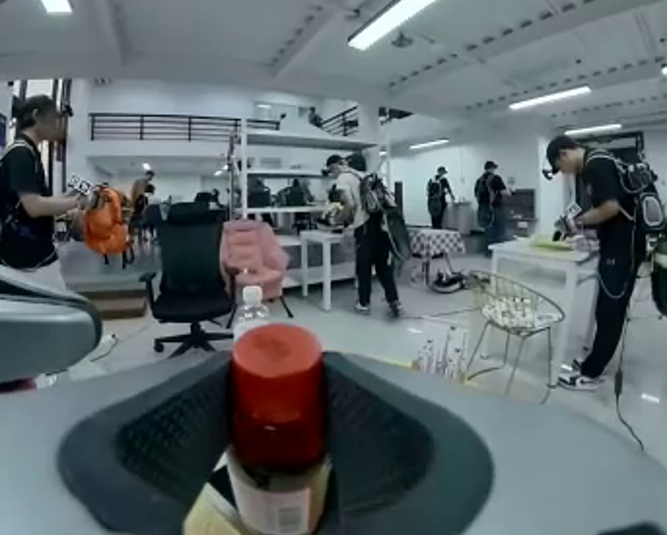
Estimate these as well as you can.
> Give the depth of the surface at (407, 92) relative to the camera. Answer in a sentence.
It's 3.87 metres away.
> From where the camera stands, is the surface at (479, 41) or the surface at (467, 2) closer? Answer in a sentence.
That's the surface at (467, 2).
> What's the camera's distance to the surface at (384, 269)? Tell me briefly.
Estimated at 2.84 metres.
